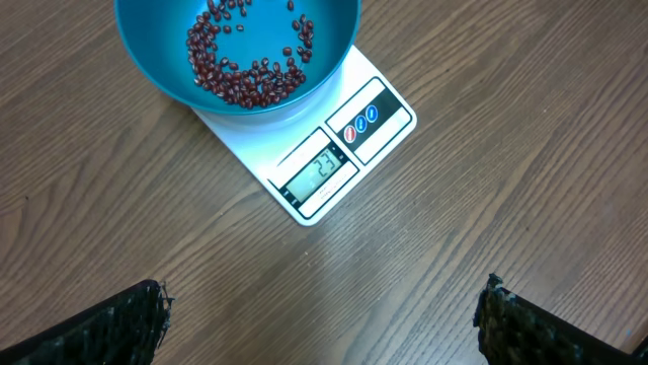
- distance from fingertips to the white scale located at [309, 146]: 8 inches.
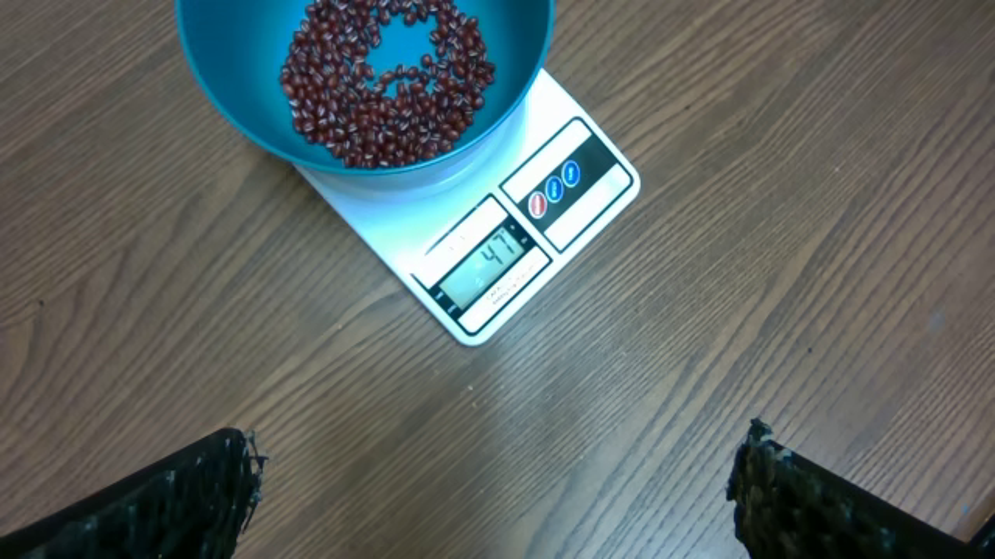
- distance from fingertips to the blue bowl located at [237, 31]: 10 inches.
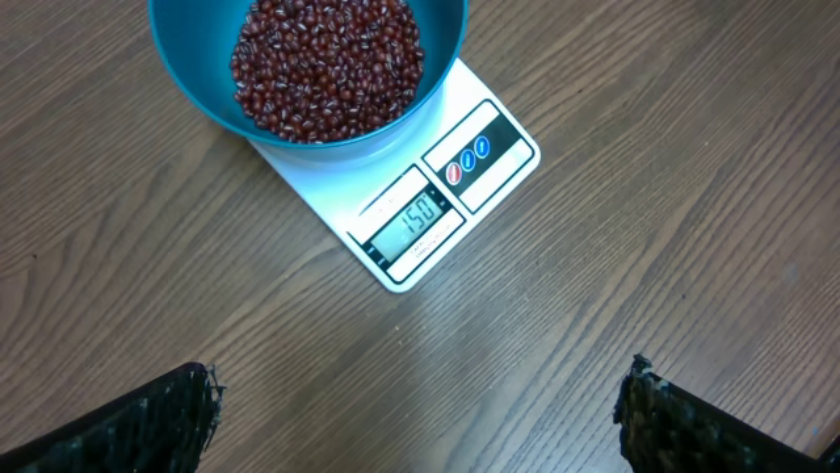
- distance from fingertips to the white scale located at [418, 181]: 9 inches.
